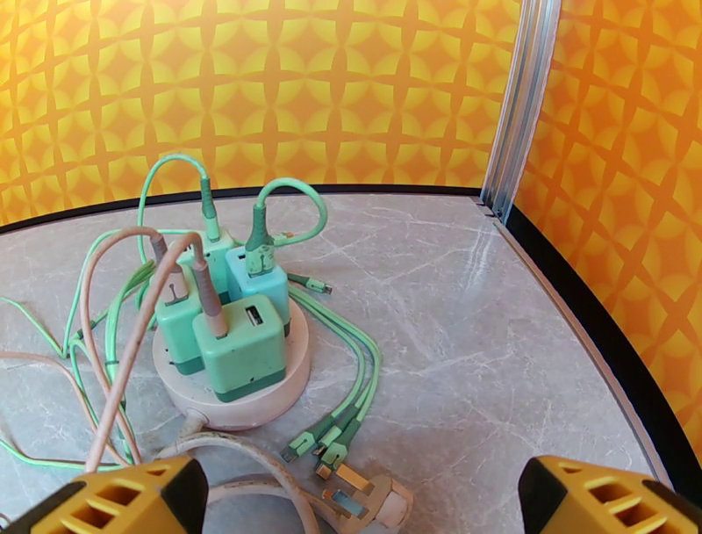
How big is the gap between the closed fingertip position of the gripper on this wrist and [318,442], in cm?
11.3

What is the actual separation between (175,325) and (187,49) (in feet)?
1.090

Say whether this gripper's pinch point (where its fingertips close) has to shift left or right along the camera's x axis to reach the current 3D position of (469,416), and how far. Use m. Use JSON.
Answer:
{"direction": "right", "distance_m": 0.065}

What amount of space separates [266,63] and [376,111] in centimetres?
14.4

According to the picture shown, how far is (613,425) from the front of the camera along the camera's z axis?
20.9 cm

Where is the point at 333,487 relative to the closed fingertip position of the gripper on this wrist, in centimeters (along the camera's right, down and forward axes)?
(-1.7, 5.7, 8.3)

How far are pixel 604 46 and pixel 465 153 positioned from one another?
25.3 cm

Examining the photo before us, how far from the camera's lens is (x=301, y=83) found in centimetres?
36.6

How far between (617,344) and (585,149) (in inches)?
8.50

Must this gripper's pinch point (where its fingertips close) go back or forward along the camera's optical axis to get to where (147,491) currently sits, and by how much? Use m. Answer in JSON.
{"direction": "back", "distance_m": 0.026}

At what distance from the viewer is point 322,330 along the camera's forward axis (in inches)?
10.22

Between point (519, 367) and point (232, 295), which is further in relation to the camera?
point (519, 367)

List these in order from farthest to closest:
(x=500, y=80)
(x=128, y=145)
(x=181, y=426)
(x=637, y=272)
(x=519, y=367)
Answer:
(x=500, y=80)
(x=128, y=145)
(x=637, y=272)
(x=519, y=367)
(x=181, y=426)

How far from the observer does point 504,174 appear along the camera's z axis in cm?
46.1

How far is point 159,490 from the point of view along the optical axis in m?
0.066

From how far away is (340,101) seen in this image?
39.0 centimetres

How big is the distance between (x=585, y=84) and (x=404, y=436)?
15.94 inches

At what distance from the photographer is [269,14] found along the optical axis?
303 mm

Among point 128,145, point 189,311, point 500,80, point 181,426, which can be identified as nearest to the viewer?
point 189,311

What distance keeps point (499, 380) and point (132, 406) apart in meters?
0.246

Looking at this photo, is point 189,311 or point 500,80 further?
point 500,80

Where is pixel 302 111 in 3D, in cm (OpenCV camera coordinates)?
(-6.9, -20.1, 38.9)

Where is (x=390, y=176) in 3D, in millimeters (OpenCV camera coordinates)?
(37, -142, 467)

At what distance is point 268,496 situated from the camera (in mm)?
164

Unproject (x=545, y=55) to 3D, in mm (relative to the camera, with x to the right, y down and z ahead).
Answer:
(230, -289, 346)

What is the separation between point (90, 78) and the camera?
0.925 feet

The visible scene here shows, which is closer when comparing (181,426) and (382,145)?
(181,426)
